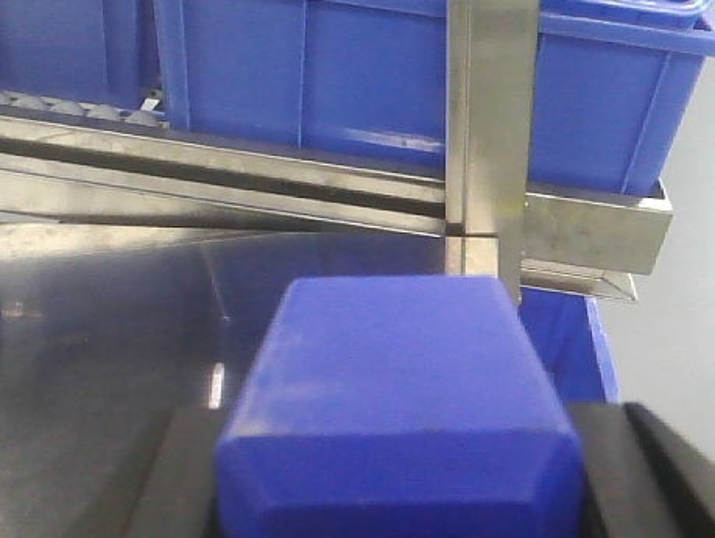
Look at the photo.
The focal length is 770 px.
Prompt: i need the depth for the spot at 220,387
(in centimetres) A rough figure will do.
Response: It's about 49 centimetres away.

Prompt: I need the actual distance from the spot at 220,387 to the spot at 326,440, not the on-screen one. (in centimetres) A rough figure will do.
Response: I'd say 42 centimetres.

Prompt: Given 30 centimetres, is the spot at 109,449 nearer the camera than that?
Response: No

